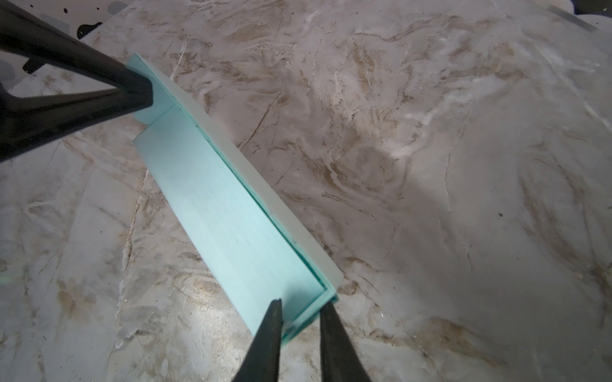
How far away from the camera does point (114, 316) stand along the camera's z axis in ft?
0.704

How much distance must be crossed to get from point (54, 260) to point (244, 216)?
28.8 cm

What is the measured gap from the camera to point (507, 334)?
16.7 centimetres

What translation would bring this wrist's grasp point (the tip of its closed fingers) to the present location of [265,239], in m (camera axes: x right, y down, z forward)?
(-0.017, -0.026, 0.013)

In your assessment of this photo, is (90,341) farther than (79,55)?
Yes

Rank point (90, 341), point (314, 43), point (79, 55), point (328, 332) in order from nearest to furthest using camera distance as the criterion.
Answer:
point (328, 332) < point (79, 55) < point (90, 341) < point (314, 43)

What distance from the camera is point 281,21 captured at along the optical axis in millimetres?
298

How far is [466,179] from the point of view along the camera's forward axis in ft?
0.670

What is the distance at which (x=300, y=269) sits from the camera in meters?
0.101

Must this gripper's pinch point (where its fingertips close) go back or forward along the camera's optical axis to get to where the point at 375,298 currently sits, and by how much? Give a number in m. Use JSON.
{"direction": "forward", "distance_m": 0.092}

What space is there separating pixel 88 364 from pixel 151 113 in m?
0.240

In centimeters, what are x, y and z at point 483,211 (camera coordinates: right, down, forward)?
(16.5, 2.0, 19.4)

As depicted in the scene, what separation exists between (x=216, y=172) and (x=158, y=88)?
0.061 metres

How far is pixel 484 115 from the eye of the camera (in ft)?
0.720

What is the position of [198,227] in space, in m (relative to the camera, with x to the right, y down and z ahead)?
(-0.056, 0.020, 0.117)

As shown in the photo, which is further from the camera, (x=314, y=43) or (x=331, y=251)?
(x=314, y=43)

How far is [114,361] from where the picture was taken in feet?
0.665

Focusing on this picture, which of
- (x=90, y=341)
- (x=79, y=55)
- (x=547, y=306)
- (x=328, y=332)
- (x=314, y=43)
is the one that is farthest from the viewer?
(x=314, y=43)

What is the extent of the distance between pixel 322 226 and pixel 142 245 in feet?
0.639

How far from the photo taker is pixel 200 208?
119 mm

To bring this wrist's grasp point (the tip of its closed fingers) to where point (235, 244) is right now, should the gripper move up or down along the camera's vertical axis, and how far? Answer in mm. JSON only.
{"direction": "up", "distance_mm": 24}

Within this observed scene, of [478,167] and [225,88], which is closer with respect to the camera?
[478,167]

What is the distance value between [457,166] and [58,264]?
1.427ft

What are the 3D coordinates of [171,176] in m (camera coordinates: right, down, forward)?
(-0.077, -0.006, 0.128)

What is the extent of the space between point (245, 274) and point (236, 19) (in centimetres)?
34.5

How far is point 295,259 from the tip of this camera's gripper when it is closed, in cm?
2.0

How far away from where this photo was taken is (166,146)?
0.434ft
